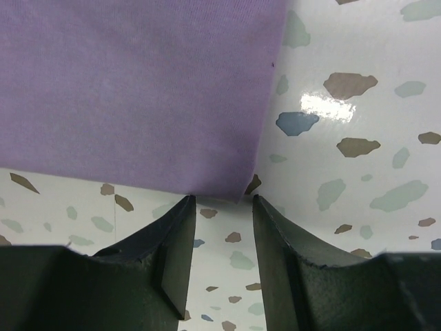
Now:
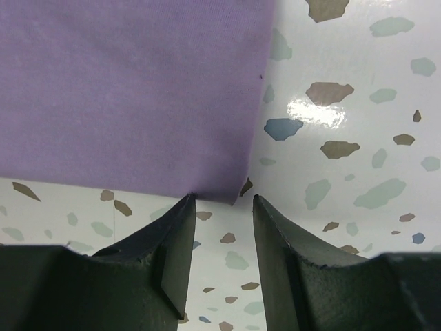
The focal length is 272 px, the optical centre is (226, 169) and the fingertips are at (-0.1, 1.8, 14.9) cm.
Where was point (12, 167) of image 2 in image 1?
[5, 156]
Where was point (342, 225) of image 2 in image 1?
[355, 228]
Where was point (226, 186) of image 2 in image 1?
[230, 184]
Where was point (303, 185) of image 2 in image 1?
[315, 185]
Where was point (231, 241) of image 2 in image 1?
[237, 240]
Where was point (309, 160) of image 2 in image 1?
[323, 158]
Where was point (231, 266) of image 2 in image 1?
[235, 266]
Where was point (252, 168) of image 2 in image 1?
[260, 165]
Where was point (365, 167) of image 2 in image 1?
[384, 167]
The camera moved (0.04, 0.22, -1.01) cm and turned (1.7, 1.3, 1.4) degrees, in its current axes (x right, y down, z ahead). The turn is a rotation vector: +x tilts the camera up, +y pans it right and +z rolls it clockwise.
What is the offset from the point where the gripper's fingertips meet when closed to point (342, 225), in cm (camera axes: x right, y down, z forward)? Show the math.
Same point in image 1: (355, 228)
Lens distortion: small
With the camera's turn undone = (355, 228) rotated by (-1.7, -1.3, -1.4) degrees = (350, 233)
Disparity in x = 350 - 342 = 8 px, too small to triangulate
Depth by eye ≈ 16.7 cm
Right of the camera = (x - centre x) × depth / focal length = (342 - 226) × 16.7 / 272 = 7.1 cm
Down from the camera = (y - centre y) × depth / focal length = (225 - 169) × 16.7 / 272 = 3.4 cm
From the fingertips = (right, down, depth) - fingertips = (7.1, 3.4, 16.7) - (-0.1, 1.8, 14.9) = (7.2, 1.6, 1.8) cm
Between the fingers? no
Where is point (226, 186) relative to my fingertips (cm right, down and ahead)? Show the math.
Same point in image 1: (230, 184)
Lens distortion: small
With the camera's turn undone = (230, 184) rotated by (-1.7, -1.3, -1.4) degrees = (224, 192)
Disparity in y = 192 - 186 = 6 px, too small to triangulate
Depth by eye ≈ 15.4 cm
Right of the camera = (x - centre x) × depth / focal length = (226 - 226) × 15.4 / 272 = 0.0 cm
Down from the camera = (y - centre y) × depth / focal length = (186 - 169) × 15.4 / 272 = 1.0 cm
From the fingertips = (right, down, depth) - fingertips = (0.0, 1.0, 15.4) - (-0.1, 1.8, 14.9) = (0.1, -0.8, 0.5) cm
Between the fingers? maybe
